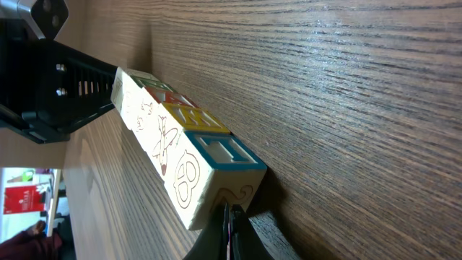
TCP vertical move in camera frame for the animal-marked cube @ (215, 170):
up
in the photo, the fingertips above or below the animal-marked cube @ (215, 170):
below
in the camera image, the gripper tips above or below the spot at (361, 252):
above
